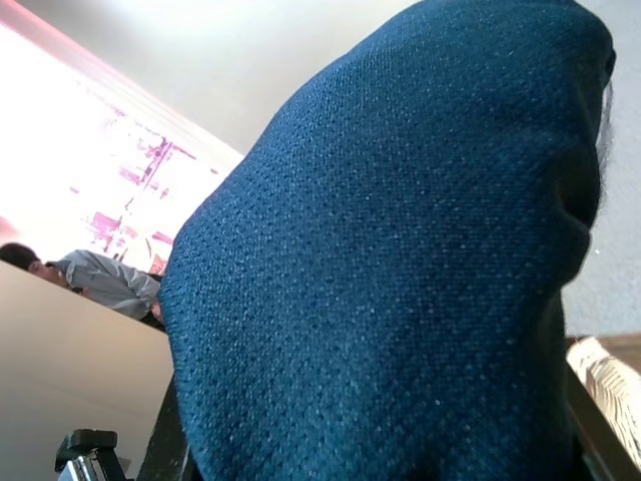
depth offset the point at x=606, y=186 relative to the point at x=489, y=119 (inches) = 30.5
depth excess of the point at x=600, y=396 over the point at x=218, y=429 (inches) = 11.1
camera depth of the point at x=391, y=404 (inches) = 2.4
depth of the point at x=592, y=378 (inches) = 13.3
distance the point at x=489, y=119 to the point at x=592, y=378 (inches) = 14.4
